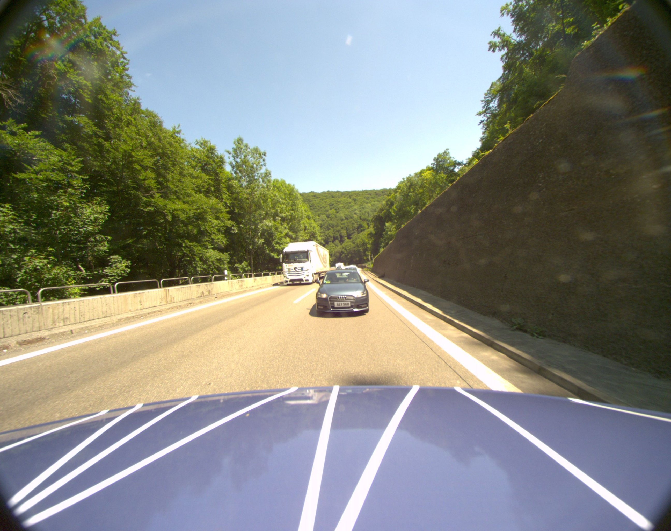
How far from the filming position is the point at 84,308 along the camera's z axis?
708 cm

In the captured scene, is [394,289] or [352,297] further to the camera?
[394,289]

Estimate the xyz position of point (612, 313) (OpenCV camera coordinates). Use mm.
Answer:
(3705, 606, 3170)

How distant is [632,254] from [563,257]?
99cm

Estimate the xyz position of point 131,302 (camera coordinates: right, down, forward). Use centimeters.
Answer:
(-747, 124, 857)

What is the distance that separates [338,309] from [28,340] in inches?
302

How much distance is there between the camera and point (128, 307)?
8.45m

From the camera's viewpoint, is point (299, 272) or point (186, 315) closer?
point (186, 315)

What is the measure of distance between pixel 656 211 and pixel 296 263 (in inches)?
749

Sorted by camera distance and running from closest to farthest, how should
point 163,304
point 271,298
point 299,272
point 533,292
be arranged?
point 533,292, point 163,304, point 271,298, point 299,272

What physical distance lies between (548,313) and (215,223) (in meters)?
28.1

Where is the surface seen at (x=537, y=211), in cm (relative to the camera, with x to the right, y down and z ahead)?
(420, -117, 494)

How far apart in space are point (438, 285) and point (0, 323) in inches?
483

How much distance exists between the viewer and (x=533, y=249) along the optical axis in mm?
4805

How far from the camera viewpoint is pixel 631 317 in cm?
296

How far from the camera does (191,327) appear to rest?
7087mm

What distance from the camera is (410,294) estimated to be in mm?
11203

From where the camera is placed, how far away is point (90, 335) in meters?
6.52

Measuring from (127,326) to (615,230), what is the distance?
11.5 metres

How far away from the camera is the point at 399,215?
71.1 metres

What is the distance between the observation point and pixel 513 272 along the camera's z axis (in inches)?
206

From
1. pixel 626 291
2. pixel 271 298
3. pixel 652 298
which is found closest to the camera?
pixel 652 298

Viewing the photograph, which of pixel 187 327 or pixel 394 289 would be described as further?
pixel 394 289
